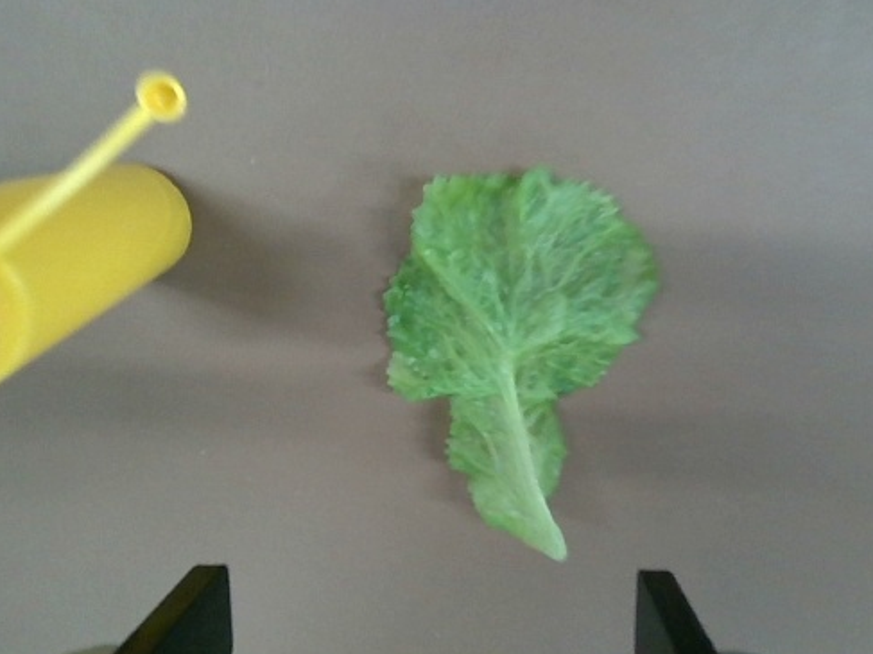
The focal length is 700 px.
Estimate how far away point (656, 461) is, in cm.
34.8
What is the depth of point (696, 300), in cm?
32.3
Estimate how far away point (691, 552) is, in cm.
36.8
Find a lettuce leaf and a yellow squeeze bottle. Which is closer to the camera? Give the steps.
Lettuce leaf: pixel (526, 283), depth ~ 29.5 cm
Yellow squeeze bottle: pixel (17, 262), depth ~ 16.4 cm
Comparison: 16.4 < 29.5
Closer: yellow squeeze bottle
